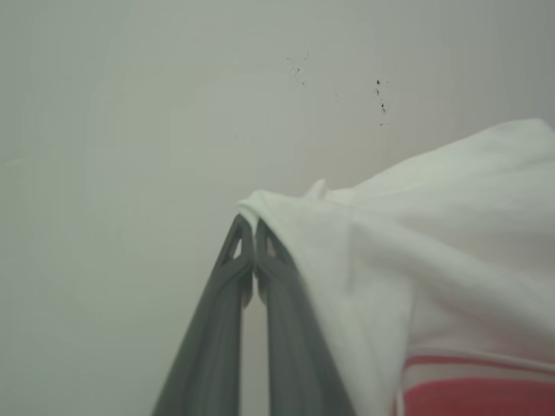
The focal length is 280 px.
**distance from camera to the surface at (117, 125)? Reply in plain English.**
Measured from the camera, the surface at (117, 125) is 0.275 m away.

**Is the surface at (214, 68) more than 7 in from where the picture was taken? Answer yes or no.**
yes

